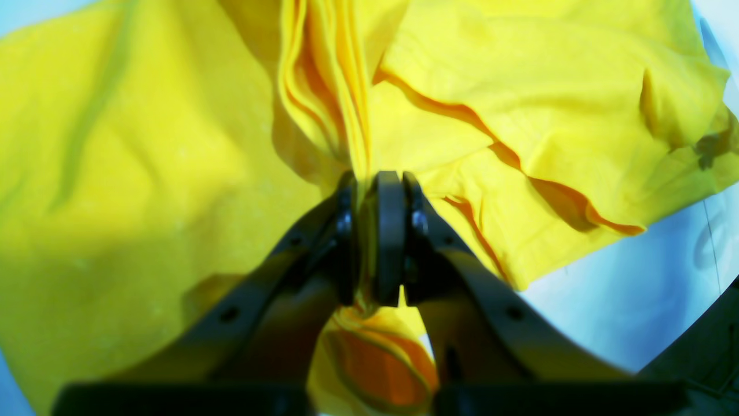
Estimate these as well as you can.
**The surface at 27,69 is how far from the camera, in meters?**
0.123 meters.

**how far away is the surface at 99,31 from the surface at 13,300
In meters, please.**
0.112 meters.

**Taking depth into account, what's the distance between the surface at 27,69 and the surface at 483,361, in meters?**
0.189 meters.

**How much distance separates the camera from the surface at 483,361, in meters?**
0.063 meters.

**Guess how far the surface at 437,232 is from the lens. In meters, please.**
0.091 meters.

**camera to the surface at 13,300 distance pls
In meters, please.**
0.120 meters.

**So how far is the surface at 437,232 from the surface at 529,139, in meters?**
0.109 meters.

**Estimate the camera's range to the surface at 529,139. In meters, please.**
0.166 meters.

